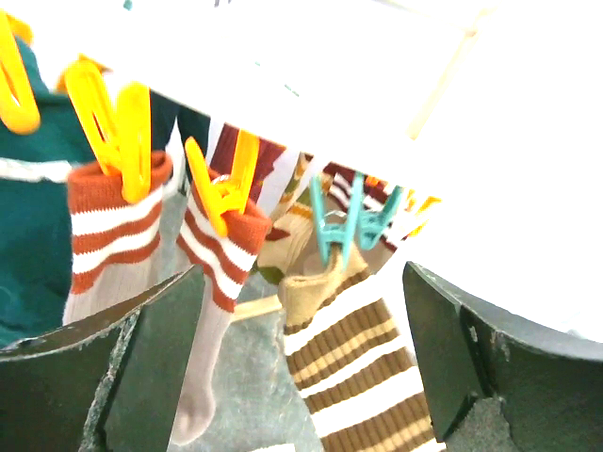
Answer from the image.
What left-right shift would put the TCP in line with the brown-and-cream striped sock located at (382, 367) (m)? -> 0.048 meters to the right.
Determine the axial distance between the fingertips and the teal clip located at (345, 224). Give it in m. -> 0.056 meters.
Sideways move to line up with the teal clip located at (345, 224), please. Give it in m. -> 0.024 meters to the right.
